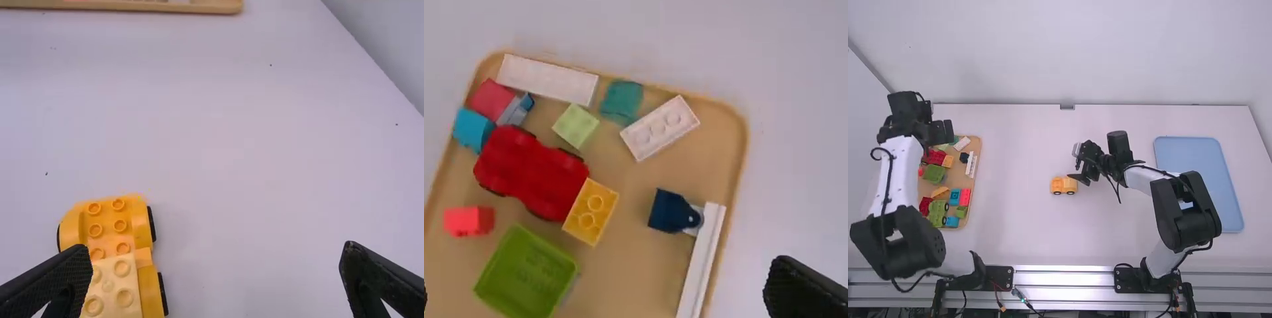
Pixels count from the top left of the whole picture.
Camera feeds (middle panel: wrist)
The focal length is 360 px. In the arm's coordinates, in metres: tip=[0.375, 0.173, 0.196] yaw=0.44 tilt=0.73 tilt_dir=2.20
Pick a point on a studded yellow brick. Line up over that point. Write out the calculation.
Studded yellow brick: pixel (591, 212)
Where the gripper would land: (639, 254)
Error right in the image ≈ -0.038 m
Error up in the image ≈ 0.035 m
Image right, in the arm's axes = (cos(yaw), sin(yaw)) = (cos(0.44), sin(0.44)) = (0.905, 0.426)
Image up, in the arm's axes = (-sin(yaw), cos(yaw)) = (-0.426, 0.905)
Move = error right × image right + error up × image up = -0.038 × (0.905, 0.426) + 0.035 × (-0.426, 0.905) = (-0.049, 0.015) m
Goal = tip + move = (0.375, 0.173) + (-0.049, 0.015) = (0.326, 0.188) m
Length of the move = √((-0.049)² + 0.015²) = 0.051 m
Lined up before moving (within 0.02 m)? 0.051 ≥ 0.02, so no
